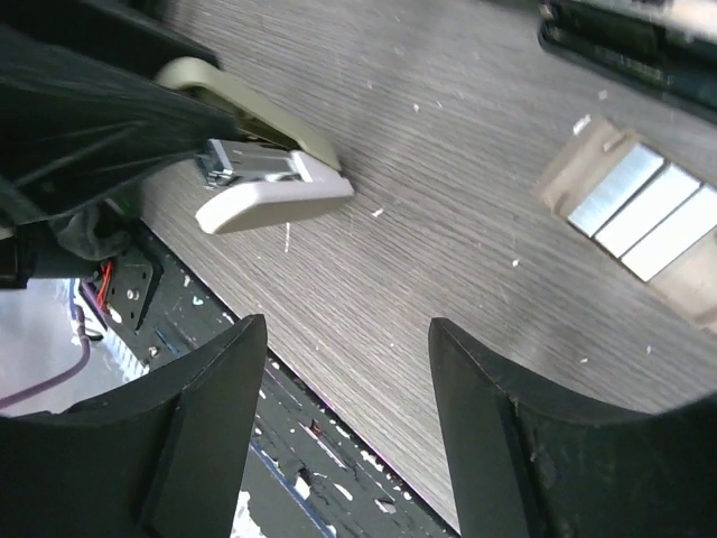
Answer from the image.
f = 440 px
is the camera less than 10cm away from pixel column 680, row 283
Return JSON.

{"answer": false}

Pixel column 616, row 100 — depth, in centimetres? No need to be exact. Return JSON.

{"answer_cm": 17}

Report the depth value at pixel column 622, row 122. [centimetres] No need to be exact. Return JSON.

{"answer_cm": 17}

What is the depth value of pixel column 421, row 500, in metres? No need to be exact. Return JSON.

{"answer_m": 0.23}

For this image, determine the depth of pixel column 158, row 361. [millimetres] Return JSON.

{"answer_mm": 364}

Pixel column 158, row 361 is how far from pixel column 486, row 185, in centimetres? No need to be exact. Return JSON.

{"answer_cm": 30}

